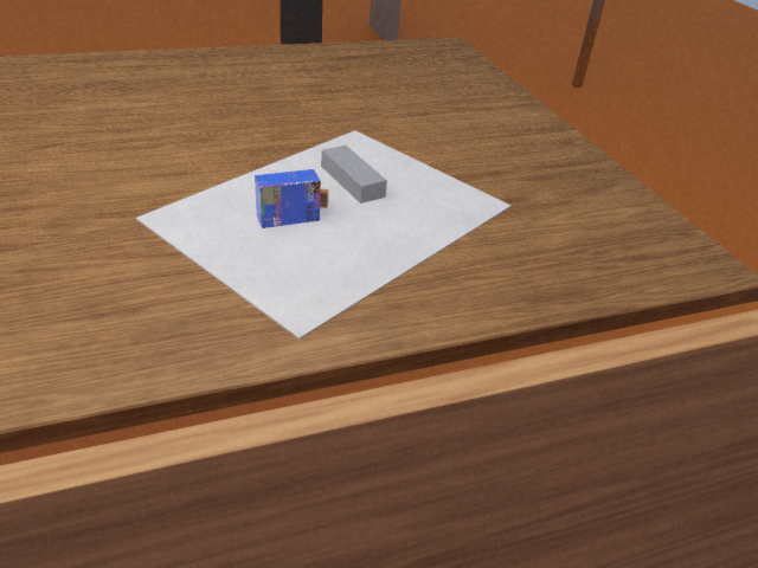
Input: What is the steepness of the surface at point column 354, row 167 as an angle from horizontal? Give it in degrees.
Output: approximately 0°
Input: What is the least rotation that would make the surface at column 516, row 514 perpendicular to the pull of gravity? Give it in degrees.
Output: approximately 90°
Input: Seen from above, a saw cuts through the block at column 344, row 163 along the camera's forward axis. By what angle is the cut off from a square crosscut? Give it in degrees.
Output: approximately 58°
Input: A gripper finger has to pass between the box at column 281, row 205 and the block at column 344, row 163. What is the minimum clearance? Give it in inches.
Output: approximately 2.4in
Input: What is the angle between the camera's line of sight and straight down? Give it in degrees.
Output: approximately 52°
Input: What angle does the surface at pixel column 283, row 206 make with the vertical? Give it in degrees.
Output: approximately 0°
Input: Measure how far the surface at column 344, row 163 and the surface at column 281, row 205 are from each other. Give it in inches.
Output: approximately 5.6in
